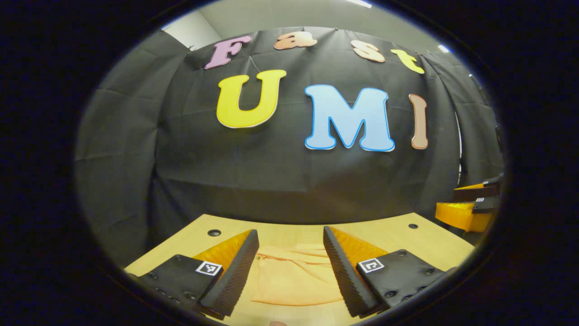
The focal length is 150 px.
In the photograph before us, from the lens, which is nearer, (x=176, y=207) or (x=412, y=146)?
(x=412, y=146)

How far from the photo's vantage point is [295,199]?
0.579m

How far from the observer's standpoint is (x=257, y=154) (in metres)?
0.569

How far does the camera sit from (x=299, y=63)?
1.726 ft

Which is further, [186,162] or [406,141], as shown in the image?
[186,162]

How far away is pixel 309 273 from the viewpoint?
29.7 cm

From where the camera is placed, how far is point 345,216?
0.583 metres

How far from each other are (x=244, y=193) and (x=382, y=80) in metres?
0.922

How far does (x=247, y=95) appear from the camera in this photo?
56.3cm

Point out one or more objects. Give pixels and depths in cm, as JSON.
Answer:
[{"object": "tabletop", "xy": [398, 237], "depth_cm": 39.2}]

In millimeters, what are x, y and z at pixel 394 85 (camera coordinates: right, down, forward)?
(550, -484, 493)

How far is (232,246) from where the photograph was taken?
0.096 metres

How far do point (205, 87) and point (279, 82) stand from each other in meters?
0.418

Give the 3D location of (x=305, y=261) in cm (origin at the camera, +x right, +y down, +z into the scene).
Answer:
(4.7, 32.4, 34.5)

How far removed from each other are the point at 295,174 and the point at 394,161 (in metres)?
0.458

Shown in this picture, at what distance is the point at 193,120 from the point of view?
57.8cm

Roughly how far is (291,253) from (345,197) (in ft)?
1.112
